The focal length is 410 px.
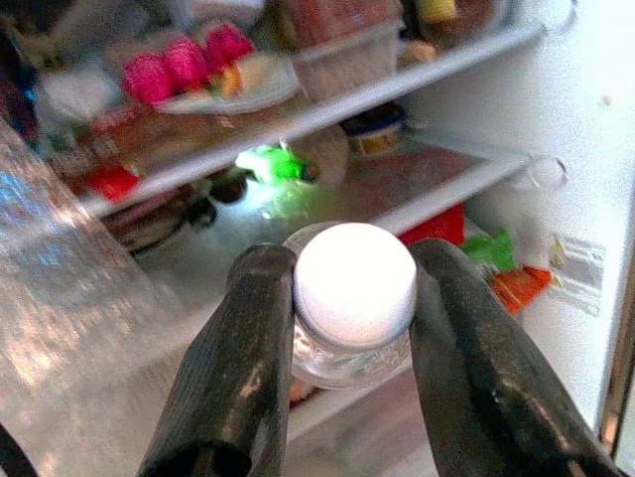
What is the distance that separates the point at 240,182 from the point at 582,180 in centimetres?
47.2

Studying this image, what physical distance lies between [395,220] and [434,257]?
0.393 m

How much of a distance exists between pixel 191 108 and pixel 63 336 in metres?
0.175

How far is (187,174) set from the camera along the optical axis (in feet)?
1.024

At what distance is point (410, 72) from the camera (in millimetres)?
396

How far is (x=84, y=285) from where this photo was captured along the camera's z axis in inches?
10.94

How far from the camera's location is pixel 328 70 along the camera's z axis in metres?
0.352

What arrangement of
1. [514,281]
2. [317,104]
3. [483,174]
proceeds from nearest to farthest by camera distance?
[317,104]
[483,174]
[514,281]

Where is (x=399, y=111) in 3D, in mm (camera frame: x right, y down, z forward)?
(129, -206, 667)

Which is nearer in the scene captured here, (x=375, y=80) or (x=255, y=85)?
(x=255, y=85)

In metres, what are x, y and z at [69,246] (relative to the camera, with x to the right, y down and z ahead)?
(-0.176, 0.007, 0.280)

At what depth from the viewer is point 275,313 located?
0.229 ft

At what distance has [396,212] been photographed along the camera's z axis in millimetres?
489

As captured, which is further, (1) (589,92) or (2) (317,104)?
(1) (589,92)

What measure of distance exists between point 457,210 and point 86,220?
1.396 feet

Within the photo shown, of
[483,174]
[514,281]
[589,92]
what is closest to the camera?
[589,92]

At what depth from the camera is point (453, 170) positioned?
0.540 meters

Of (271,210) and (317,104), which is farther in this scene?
(271,210)

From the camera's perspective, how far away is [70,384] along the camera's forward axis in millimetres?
249

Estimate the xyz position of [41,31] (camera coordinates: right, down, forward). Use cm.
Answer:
(-28.6, -20.9, 41.2)

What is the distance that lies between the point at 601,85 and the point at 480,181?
15.0cm

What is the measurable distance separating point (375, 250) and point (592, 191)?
49.2 cm

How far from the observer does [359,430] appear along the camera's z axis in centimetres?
59.0
